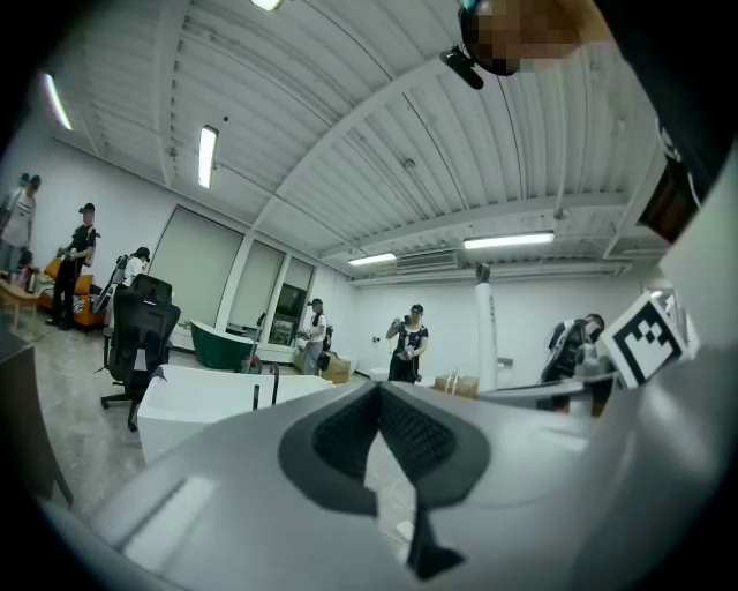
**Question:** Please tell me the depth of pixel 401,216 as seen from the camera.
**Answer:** ~242.3 centimeters

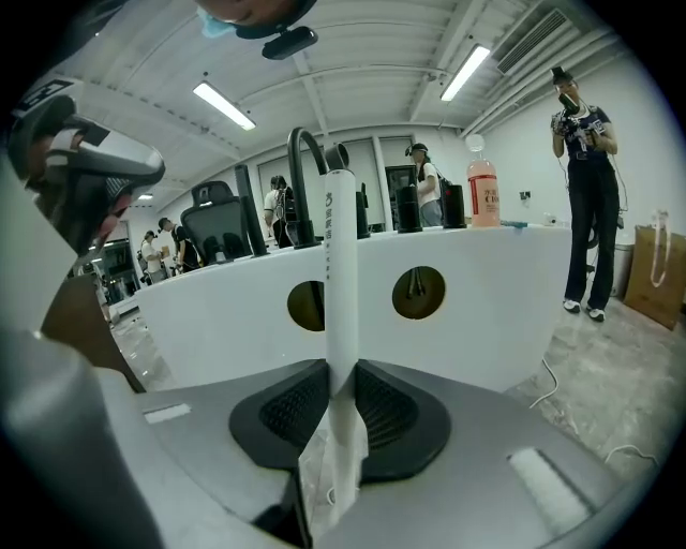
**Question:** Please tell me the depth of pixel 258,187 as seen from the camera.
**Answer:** ~299.9 centimeters

